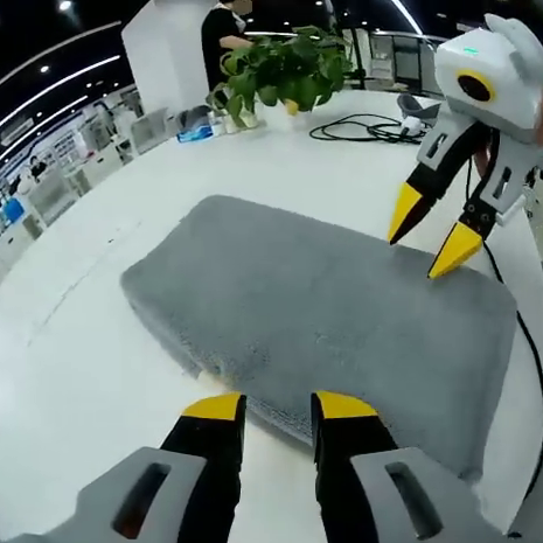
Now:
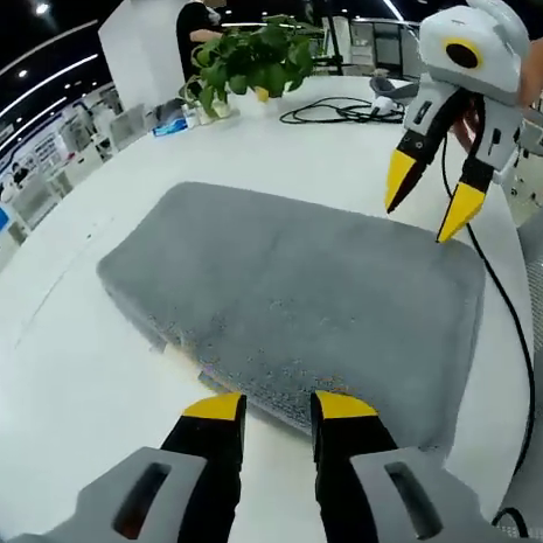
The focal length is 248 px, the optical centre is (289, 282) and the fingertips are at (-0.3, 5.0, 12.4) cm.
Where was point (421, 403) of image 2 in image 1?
[448, 432]
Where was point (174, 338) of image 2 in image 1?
[212, 366]
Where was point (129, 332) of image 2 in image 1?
[155, 351]
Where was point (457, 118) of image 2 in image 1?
[479, 149]
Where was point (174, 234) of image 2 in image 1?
[206, 250]
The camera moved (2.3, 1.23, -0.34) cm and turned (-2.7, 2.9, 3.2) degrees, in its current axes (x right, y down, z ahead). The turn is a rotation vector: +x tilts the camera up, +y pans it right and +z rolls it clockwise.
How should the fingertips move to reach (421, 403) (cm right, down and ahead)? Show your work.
Match in image 1: (448, 432)
Lens distortion: too large to triangulate
Depth by eye ~ 11.1 cm
Right of the camera ~ 7.3 cm
Down from the camera ~ 6.7 cm
From the fingertips = (right, down, depth) - fingertips = (7.3, 6.7, 11.1) - (-0.3, 5.0, 12.4) = (7.6, 1.7, -1.3) cm
Between the fingers? no
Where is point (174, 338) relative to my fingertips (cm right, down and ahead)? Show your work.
Match in image 1: (212, 366)
Lens distortion: too large to triangulate
Depth by eye ~ 16.7 cm
Right of the camera ~ -8.6 cm
Down from the camera ~ 4.2 cm
From the fingertips = (right, down, depth) - fingertips = (-8.6, 4.2, 16.7) - (-0.3, 5.0, 12.4) = (-8.3, -0.8, 4.3) cm
Between the fingers? no
